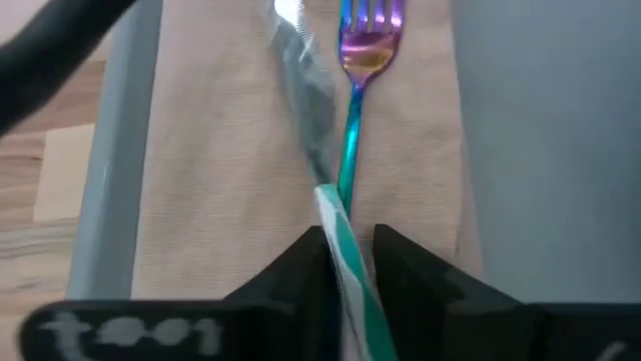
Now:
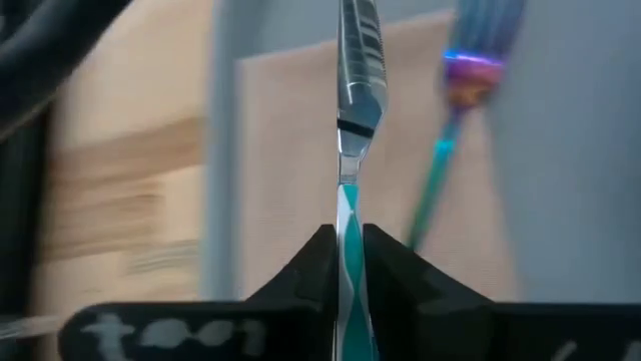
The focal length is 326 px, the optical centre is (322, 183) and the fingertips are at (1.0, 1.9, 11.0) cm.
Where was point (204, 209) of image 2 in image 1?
[89, 178]
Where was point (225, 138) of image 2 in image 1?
[131, 90]
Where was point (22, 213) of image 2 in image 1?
out of view
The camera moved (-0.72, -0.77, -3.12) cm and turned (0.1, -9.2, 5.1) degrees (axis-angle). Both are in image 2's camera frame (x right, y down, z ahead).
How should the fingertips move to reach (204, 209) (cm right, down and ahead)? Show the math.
Match in image 1: (89, 178)
Lens distortion: small
With the camera's turn undone = (89, 178) rotated by (-0.1, 9.2, -5.1) degrees = (161, 196)
Disparity in x = 161 - 204 = -43 px
Pixels from centre = 161 - 322 = -161 px
Depth = (focal length * move right - pixels from centre * move ahead) / disparity = (326 * (-0.72) - (-161) * (-3.12)) / (-43) = (-234.72 - 502.32) / (-43) = -737.04 / (-43) = 17.1 cm
Right of the camera = (x - centre x) * depth / focal length = (204 - 322) * 17.1 / 326 = -6.2 cm
Down from the camera = (y - centre y) * depth / focal length = (209 - 183) * 17.1 / 326 = 1.4 cm
From the fingertips = (right, down, depth) - fingertips = (-6.2, 1.4, 17.1) - (1.0, 1.9, 11.0) = (-7.2, -0.5, 6.1) cm
Between the fingers? no
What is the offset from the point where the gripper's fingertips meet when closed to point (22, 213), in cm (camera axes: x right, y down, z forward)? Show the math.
Match in image 1: out of view, so can't triangulate
Estimated depth ≈ 22.0 cm
Right of the camera ≈ -20.6 cm
Down from the camera ≈ 2.0 cm
From the fingertips = (right, down, depth) - fingertips = (-20.6, 2.0, 22.0) - (1.0, 1.9, 11.0) = (-21.6, 0.1, 11.0) cm
Between the fingers? no
